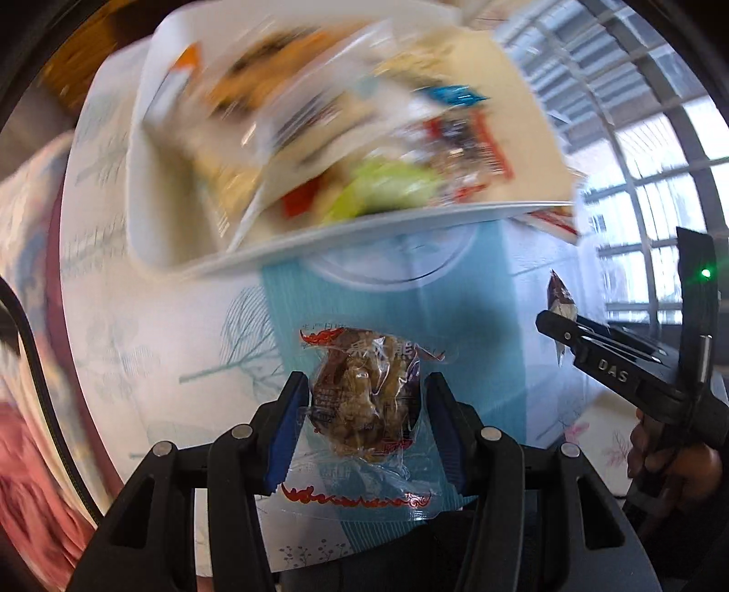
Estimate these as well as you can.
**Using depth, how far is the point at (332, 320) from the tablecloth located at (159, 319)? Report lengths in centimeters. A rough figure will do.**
13 cm

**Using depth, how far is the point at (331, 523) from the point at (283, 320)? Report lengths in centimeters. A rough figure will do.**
18 cm

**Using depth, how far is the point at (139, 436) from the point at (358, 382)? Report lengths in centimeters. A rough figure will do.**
20 cm

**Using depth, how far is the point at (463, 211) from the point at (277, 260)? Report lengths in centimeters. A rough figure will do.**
12 cm

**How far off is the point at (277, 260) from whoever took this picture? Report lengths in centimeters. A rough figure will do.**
18 cm

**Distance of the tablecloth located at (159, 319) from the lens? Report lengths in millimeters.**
161 mm

